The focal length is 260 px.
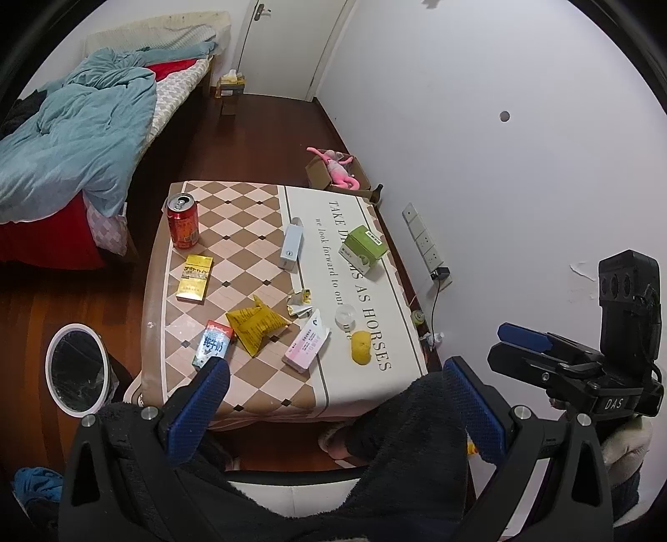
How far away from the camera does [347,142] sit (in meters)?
1.645

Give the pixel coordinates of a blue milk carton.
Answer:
[213, 343]

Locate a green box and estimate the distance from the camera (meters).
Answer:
[366, 249], 0.549 meters

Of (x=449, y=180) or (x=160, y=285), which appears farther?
(x=449, y=180)

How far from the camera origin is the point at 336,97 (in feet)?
5.765

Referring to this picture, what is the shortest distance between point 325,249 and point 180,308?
350 millimetres

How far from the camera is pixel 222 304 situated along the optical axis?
0.445 metres

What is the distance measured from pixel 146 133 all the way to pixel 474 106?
1190 millimetres

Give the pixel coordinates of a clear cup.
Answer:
(345, 316)

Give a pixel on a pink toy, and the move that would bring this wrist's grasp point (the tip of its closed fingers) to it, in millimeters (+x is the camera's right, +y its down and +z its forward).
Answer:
[338, 171], offset (8, -625, 1129)

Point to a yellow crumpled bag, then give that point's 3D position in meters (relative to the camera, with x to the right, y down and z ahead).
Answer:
(255,325), at (-0.135, 0.071, 0.407)

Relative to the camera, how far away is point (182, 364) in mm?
361

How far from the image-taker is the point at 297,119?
73.71 inches

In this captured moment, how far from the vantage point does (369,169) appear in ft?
4.674

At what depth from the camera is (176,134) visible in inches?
50.24

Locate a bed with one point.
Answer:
(75, 138)

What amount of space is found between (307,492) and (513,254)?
85.1cm

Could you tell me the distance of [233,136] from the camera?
1450 millimetres

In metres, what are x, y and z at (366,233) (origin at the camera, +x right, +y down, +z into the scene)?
(0.067, -0.113, 0.570)

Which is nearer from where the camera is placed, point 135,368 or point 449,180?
point 135,368

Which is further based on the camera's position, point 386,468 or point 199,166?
point 199,166

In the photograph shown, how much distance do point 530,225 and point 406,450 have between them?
725mm

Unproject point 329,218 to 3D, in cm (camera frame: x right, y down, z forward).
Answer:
(-1.8, -17.4, 66.6)
